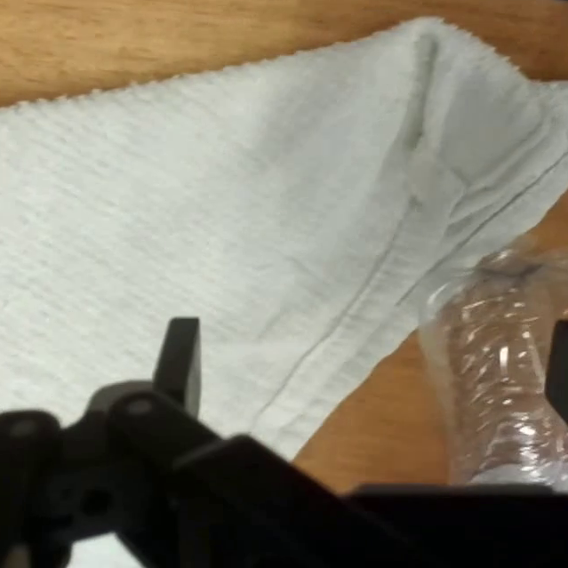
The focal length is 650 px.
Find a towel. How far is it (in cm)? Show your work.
Position in the image: (189, 239)
Edge pixels: (250, 63), (324, 420)
Size in pixels = sqrt((324 - 250)^2 + (420 - 63)^2) = 365 px
True size: about 14.9 cm
Depth = focal length * true size / size in pixels = 650 * 14.9 / 365 = 26.5 cm
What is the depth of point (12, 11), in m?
0.243
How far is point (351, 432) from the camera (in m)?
0.289
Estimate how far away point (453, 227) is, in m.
0.248
